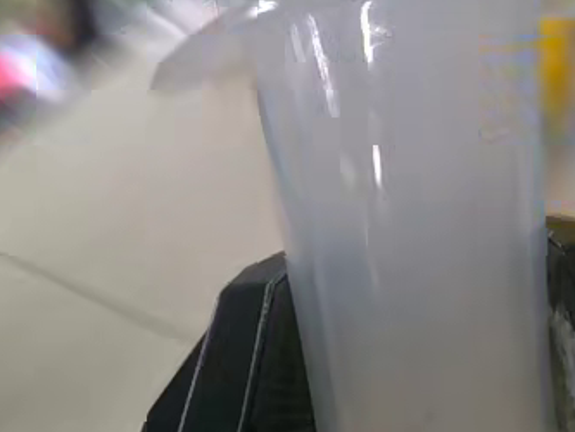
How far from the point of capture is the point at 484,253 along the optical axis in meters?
0.077

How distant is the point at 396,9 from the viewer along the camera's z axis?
2.91 inches

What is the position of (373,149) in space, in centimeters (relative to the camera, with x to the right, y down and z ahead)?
(1.0, -0.7, 7.6)

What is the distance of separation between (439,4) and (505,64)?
1.0 cm

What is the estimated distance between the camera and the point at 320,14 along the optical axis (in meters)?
0.076

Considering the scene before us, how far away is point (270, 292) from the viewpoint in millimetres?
84

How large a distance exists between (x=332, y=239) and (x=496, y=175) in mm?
20

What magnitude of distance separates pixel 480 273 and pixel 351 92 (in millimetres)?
25

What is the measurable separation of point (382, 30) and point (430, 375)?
1.56 inches

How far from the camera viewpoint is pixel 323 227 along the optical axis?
80 mm

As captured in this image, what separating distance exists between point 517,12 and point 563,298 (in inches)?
1.32

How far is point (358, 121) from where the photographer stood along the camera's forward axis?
0.076 metres

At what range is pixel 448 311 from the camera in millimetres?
77

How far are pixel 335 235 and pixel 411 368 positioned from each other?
1.8cm

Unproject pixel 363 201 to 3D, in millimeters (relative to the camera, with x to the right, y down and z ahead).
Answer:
(9, -2, 77)

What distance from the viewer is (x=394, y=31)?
7.4 centimetres

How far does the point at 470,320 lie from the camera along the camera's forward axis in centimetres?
7.7

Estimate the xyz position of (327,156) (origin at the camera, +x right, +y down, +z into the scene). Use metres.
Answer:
(0.005, -0.007, 0.078)
